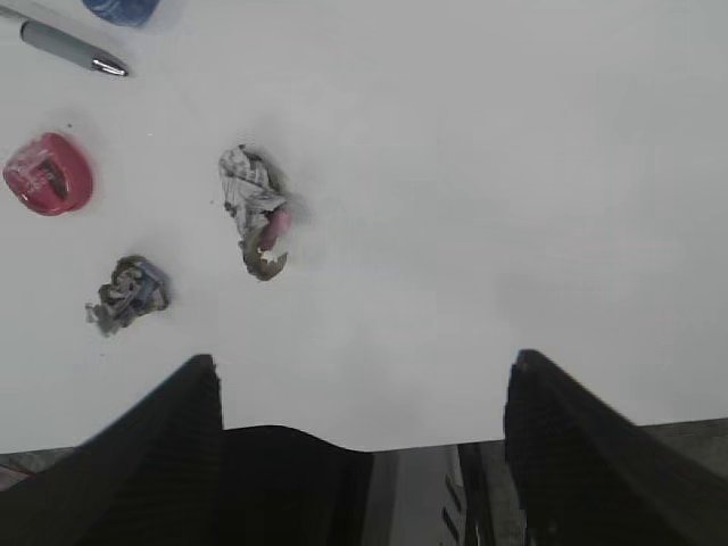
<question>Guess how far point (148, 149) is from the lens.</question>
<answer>11.9 in</answer>
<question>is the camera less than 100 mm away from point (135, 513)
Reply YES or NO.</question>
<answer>YES</answer>
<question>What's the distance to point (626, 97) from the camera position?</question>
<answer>10.6 in</answer>
